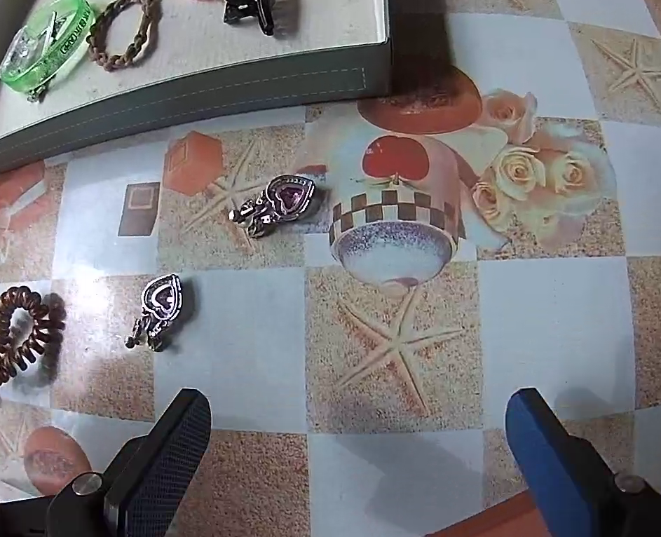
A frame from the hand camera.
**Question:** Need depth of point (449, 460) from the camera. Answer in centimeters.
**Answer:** 14.4 centimeters

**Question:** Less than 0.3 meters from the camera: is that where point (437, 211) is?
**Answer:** yes

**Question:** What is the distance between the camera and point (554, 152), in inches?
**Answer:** 6.3 inches

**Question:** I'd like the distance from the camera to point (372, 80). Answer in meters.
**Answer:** 0.161 meters

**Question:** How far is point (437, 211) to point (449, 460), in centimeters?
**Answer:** 9.5 centimeters

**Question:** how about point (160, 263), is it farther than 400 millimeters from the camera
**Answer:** no

